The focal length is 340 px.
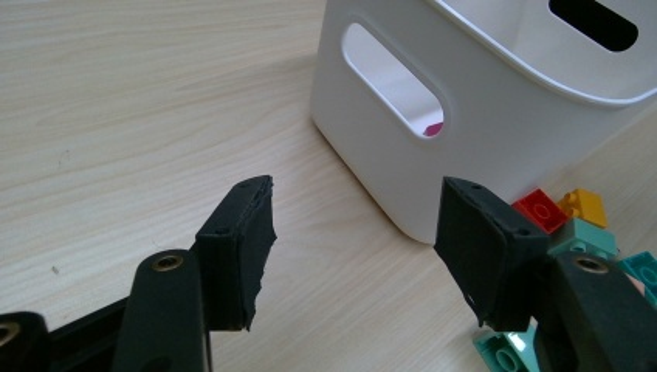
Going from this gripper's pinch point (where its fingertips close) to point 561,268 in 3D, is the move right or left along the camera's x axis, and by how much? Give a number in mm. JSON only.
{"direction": "right", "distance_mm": 36}

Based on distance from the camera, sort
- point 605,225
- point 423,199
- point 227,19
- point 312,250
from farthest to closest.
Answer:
point 227,19, point 605,225, point 312,250, point 423,199

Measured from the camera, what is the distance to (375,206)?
25.8 centimetres

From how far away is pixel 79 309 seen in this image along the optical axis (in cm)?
17.9

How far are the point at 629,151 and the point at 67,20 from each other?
59.3 cm

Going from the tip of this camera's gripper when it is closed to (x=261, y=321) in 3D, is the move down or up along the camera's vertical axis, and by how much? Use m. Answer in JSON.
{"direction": "down", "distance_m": 0.071}

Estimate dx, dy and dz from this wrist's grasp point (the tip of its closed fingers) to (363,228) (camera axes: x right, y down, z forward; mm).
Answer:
(16, 23, 131)

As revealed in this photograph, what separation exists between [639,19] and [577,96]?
0.249m

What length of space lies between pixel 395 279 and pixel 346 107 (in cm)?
12.2

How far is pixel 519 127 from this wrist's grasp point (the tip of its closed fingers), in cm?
8.2

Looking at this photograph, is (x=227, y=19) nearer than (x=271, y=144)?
No

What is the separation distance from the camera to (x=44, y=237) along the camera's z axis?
19.6cm

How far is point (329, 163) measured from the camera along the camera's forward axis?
27.3 centimetres

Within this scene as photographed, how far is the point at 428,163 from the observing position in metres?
0.186

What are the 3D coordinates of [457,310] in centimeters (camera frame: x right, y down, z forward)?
(8.6, 8.3, 22.4)

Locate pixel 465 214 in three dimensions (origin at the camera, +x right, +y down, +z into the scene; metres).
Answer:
(0.036, 0.007, 0.087)

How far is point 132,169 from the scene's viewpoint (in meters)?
0.233

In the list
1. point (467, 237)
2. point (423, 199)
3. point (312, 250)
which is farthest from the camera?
point (312, 250)

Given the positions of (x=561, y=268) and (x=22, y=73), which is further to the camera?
(x=22, y=73)

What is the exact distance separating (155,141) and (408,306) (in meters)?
0.215

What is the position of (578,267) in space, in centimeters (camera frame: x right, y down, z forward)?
(4.9, 1.6, 6.5)

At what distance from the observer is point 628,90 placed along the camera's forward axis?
0.290 m

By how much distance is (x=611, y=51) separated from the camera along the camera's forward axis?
29.5 cm

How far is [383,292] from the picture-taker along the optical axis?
8.67 inches

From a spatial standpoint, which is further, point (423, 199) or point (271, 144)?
point (271, 144)

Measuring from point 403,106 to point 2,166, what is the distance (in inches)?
12.20

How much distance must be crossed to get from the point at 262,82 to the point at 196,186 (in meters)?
0.126
